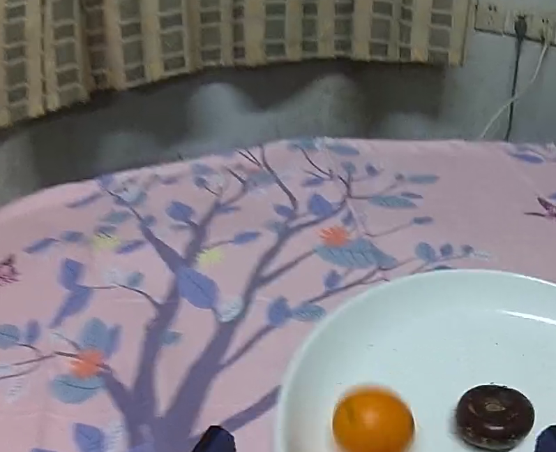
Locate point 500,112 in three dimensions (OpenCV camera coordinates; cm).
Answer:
(56.4, -33.0, 101.3)

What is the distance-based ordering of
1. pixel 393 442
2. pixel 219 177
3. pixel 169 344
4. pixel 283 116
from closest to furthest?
pixel 393 442 → pixel 169 344 → pixel 219 177 → pixel 283 116

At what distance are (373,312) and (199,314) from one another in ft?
0.421

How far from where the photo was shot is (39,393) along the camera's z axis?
25.0cm

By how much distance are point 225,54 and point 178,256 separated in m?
0.648

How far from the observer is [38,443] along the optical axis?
21.5 centimetres

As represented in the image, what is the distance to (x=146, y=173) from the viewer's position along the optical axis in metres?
0.553

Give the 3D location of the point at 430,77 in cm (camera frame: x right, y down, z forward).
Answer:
(35.1, -38.3, 98.3)

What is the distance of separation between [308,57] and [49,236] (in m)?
0.665

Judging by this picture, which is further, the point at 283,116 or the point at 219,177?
the point at 283,116

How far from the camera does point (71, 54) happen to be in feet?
2.278

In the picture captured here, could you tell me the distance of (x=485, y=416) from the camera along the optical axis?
17.9cm

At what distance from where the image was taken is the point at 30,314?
0.326 meters

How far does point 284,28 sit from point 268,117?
22.2cm

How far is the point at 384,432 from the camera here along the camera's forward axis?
17.2 centimetres

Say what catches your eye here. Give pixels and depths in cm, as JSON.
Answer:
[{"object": "pink tree-print tablecloth", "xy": [76, 279], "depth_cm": 35.9}]

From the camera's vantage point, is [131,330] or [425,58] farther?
[425,58]

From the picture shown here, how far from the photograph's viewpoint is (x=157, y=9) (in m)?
0.736
